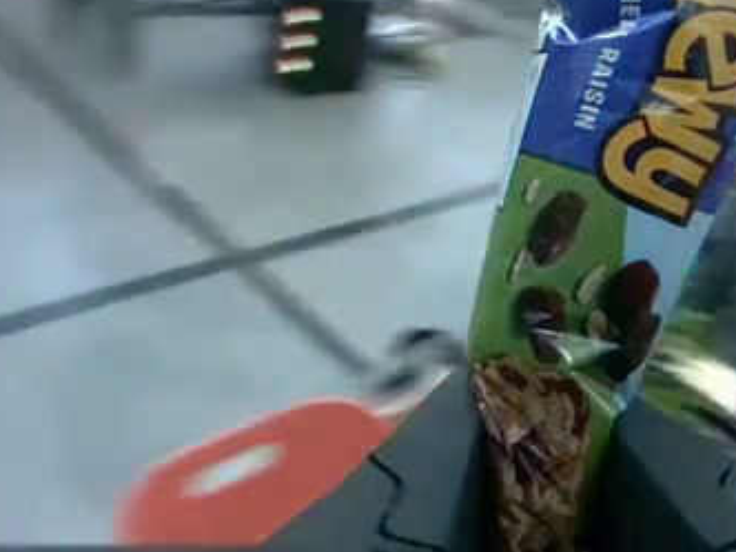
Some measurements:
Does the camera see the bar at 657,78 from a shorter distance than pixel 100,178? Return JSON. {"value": true}
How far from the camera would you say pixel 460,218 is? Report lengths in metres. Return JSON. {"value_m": 3.133}
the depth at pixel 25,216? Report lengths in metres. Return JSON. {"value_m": 2.635}
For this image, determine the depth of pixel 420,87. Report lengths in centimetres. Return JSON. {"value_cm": 420.7}
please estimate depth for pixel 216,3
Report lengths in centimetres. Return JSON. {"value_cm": 406.6}
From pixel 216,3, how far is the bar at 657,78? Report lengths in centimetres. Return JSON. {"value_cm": 433.3}
